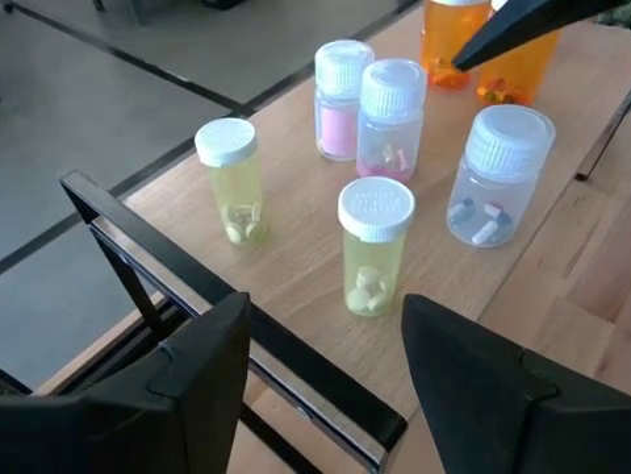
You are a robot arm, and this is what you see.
Compared with the fingertips, the orange bottle @ <452, 33> sits off to the side by 4 inches to the right.
The forward offset of the orange bottle @ <452, 33> from the gripper's fingertips along the approach axis is 8 inches.
For alignment with the white cap @ <376, 203>, the direction of travel is right.
The forward distance from the fingertips along the tool axis to the white cap @ <376, 203> is 2 inches.
Measured in the wrist cam image, the orange bottle @ <452, 33>'s vertical distance from the end effector's aim line is 3 inches up.
